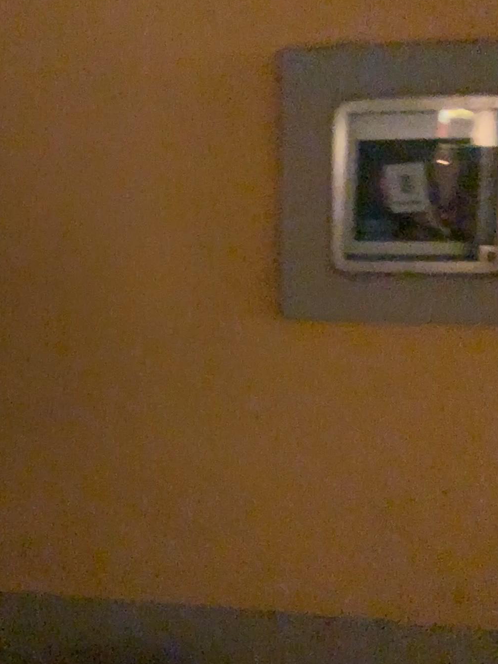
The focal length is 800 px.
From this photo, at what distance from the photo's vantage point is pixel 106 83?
6.87 feet

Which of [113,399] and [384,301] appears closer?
[384,301]

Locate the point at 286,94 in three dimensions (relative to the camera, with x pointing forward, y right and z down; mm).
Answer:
(1998, 96, -602)

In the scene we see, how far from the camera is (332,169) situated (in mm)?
2117

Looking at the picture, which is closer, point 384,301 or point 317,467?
point 384,301

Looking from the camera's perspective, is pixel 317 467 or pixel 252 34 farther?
pixel 317 467

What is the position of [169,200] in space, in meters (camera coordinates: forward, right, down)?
(2.15, -0.22, -0.36)

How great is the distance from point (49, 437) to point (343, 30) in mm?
1412

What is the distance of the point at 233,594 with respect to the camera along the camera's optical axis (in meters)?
2.44

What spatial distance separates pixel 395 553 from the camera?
236 centimetres

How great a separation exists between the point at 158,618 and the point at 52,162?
1.40 m

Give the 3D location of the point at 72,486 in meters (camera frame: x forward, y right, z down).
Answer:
(2.40, -0.53, 0.46)

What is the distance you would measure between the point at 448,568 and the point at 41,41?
186 centimetres

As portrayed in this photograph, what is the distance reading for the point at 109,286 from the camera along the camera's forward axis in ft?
7.32

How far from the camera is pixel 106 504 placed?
7.87 feet

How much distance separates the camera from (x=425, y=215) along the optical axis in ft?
7.09

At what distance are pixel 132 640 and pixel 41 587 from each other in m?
0.32

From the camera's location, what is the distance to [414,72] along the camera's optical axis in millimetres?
1964

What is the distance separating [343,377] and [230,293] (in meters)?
0.39

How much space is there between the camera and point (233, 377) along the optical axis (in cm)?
227

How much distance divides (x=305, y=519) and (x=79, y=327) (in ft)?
2.82
